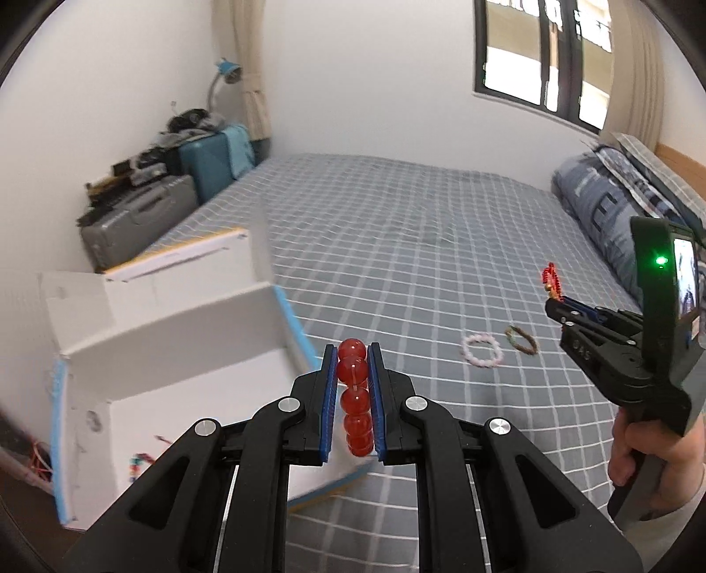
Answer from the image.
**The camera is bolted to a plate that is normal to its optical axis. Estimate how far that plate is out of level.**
53°

